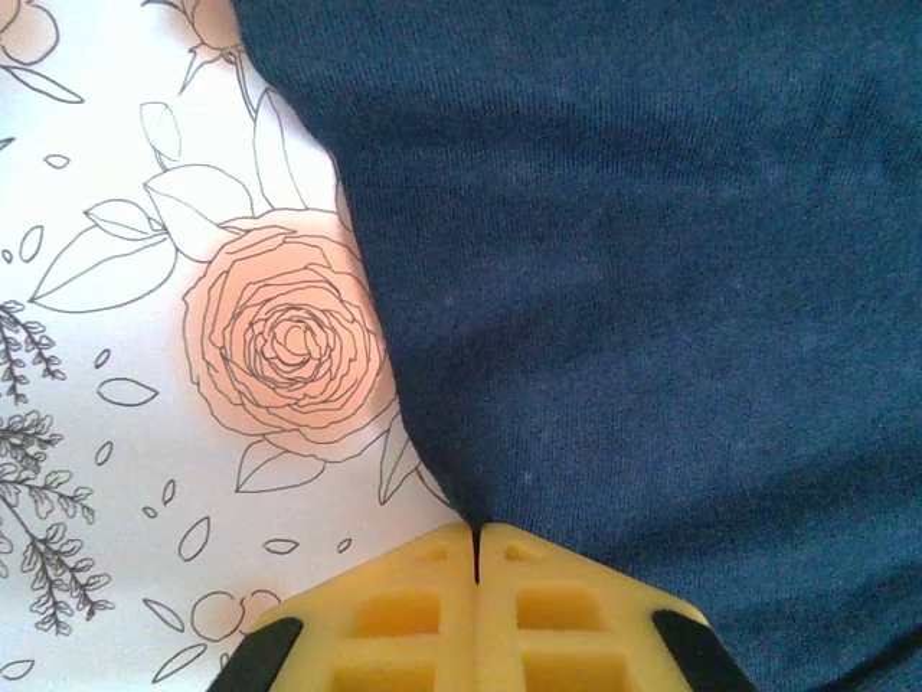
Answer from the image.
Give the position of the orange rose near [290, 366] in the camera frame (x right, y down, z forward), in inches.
(-1.2, 0.1, 3.7)
